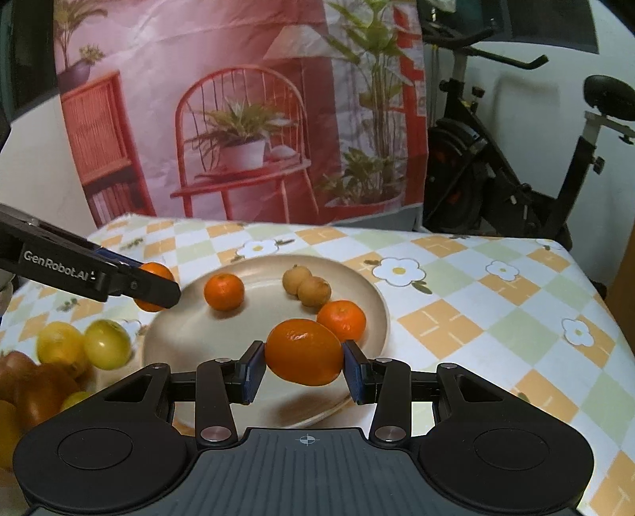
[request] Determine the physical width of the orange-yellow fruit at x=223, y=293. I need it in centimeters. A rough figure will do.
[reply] 4
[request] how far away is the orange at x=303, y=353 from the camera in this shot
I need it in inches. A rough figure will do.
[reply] 5
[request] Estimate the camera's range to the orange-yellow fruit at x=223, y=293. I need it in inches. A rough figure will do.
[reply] 10
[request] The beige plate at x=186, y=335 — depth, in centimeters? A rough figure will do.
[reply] 25
